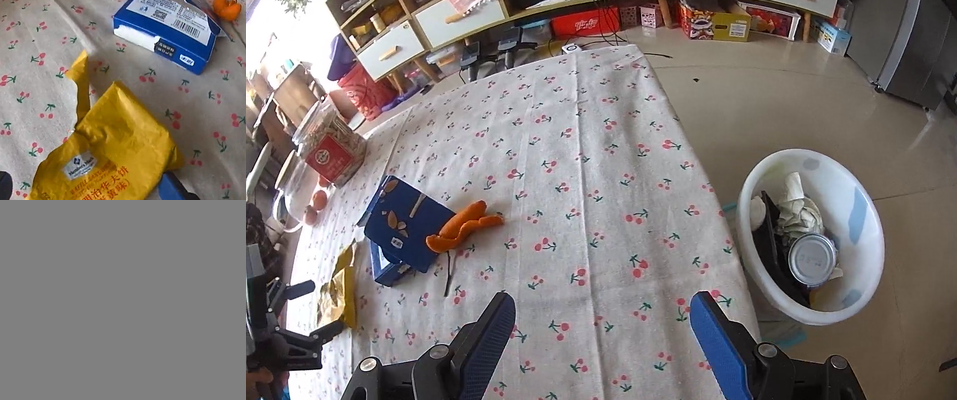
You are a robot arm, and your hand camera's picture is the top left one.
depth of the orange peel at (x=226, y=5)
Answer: 18.6cm
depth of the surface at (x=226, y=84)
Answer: 16.2cm
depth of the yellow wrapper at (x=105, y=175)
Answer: 11.0cm
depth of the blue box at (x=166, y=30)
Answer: 15.3cm
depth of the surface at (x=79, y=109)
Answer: 12.8cm
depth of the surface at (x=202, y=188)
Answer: 12.1cm
